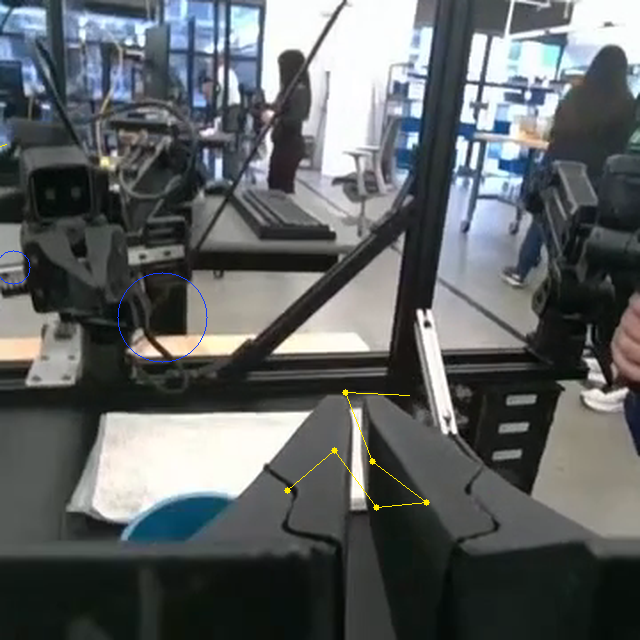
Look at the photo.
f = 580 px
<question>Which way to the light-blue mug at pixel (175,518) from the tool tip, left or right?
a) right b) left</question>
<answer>b) left</answer>
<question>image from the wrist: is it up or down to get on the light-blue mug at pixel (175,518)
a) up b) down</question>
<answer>b) down</answer>
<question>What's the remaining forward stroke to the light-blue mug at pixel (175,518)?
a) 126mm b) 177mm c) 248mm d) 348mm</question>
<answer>b) 177mm</answer>
